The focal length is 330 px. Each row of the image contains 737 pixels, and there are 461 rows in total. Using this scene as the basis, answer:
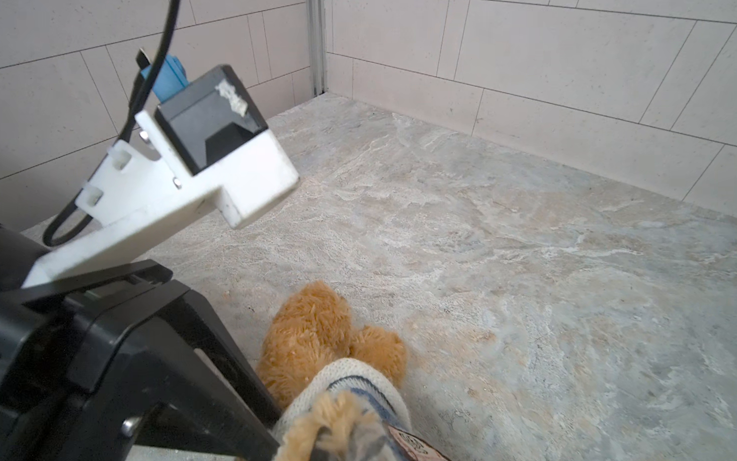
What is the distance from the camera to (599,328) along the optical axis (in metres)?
0.361

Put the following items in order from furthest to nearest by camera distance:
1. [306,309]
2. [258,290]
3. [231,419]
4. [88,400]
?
[258,290]
[306,309]
[231,419]
[88,400]

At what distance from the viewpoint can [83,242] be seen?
0.364 ft

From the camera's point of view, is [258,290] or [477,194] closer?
[258,290]

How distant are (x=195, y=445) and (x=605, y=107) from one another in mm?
666

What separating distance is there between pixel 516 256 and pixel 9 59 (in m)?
0.710

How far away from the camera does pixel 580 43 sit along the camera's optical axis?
55.2 cm

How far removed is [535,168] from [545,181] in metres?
0.035

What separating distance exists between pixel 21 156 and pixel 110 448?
0.595m

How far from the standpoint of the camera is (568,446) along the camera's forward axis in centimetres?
27.4

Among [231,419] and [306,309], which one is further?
[306,309]

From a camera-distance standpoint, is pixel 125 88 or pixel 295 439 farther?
pixel 125 88

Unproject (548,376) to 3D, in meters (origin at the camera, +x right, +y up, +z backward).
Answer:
(0.162, -0.126, -0.317)

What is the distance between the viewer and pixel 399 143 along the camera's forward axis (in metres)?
0.643

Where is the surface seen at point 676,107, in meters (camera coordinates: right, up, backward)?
(0.420, 0.157, -0.524)

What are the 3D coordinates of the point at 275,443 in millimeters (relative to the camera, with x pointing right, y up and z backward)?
(-35, -75, -119)

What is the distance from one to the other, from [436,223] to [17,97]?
2.005 feet

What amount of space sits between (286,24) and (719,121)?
743 millimetres

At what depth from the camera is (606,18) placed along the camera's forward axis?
20.66 inches

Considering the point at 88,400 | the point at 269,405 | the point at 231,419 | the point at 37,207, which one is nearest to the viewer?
the point at 88,400

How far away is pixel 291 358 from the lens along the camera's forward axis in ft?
0.676

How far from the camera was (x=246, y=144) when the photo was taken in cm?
11.8

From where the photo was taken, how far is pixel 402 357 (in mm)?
269
